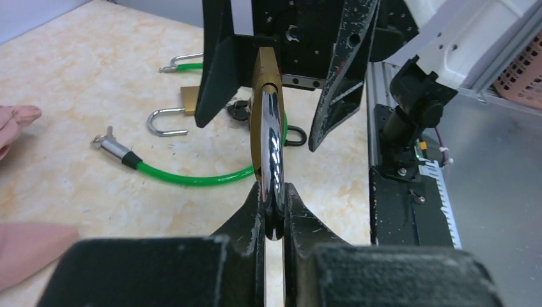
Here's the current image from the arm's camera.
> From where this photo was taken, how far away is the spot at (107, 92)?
18.7 in
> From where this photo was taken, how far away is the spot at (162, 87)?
20.0 in
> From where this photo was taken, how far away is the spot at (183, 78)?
21.2 in
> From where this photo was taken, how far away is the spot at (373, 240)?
14.9 in
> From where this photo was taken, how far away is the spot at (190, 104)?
18.6 in
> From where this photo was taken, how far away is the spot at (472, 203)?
17.8 in
